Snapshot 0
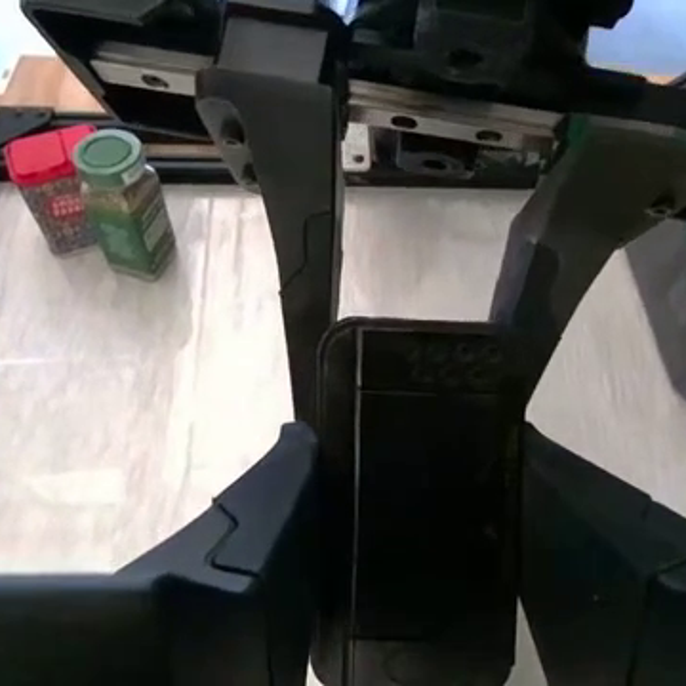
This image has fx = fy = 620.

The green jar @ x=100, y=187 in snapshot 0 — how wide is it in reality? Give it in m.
0.053

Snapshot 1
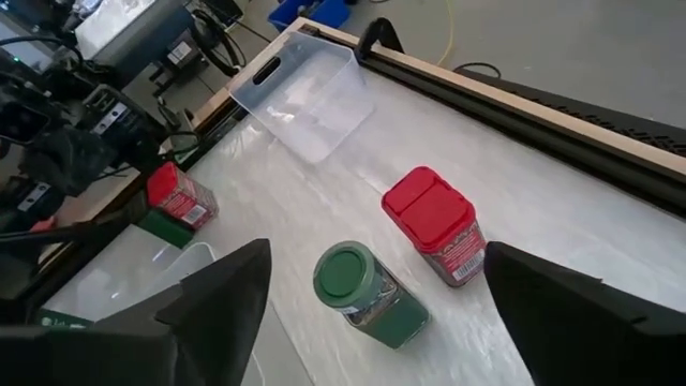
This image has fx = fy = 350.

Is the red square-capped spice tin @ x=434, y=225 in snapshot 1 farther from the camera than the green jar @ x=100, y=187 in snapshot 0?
no

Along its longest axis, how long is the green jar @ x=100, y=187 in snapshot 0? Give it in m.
0.111

